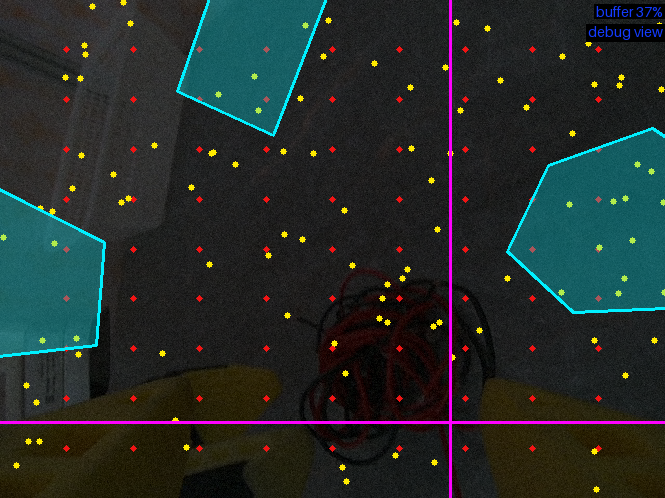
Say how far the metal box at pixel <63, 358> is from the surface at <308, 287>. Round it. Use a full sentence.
The actual distance between the metal box at pixel <63, 358> and the surface at <308, 287> is close to 20 cm.

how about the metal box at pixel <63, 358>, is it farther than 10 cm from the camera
Yes

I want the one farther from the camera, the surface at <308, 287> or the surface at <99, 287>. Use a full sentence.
Between the surface at <308, 287> and the surface at <99, 287>, the one lying at greater depth is the surface at <99, 287>.

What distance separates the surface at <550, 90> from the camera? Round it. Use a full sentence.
The distance between the lens and the surface at <550, 90> is 24 cm.

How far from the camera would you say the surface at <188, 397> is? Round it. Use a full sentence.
The surface at <188, 397> appears at a camera distance of 9 cm.

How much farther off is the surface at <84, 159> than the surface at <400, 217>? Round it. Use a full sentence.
The depth of the surface at <84, 159> exceeds that of the surface at <400, 217> by 40 cm.

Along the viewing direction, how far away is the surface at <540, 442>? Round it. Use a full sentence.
The distance from the camera to the surface at <540, 442> comes out to 7 cm.

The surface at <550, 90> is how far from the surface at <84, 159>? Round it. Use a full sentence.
Going straight from the surface at <84, 159> to the surface at <550, 90> covers 73 cm.

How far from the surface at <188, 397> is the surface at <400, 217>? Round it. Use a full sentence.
A straight line from the surface at <400, 217> to the surface at <188, 397> would be 22 cm long.

